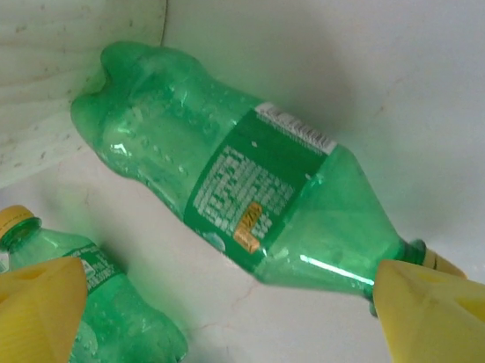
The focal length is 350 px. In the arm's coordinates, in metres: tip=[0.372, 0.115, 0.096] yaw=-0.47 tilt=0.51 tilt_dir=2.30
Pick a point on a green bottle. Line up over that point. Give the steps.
Green bottle: at (245, 187)
Where the gripper would land: (257, 243)
Gap right in the image ≈ -0.006 m
Gap up in the image ≈ 0.016 m
Image right, in the arm's axes = (cos(yaw), sin(yaw)) = (cos(-0.47), sin(-0.47)) = (0.892, -0.453)
Image up, in the arm's axes = (-sin(yaw), cos(yaw)) = (0.453, 0.892)
Move = gap right · image right + gap up · image up = -0.006 · (0.892, -0.453) + 0.016 · (0.453, 0.892) = (0.002, 0.017) m
Goal = tip + move = (0.372, 0.115) + (0.002, 0.017) = (0.374, 0.132) m
Distance to move = √(0.002² + 0.017²) = 0.017 m
Lined up already (within 0.02 m)? 0.017 < 0.02, so yes
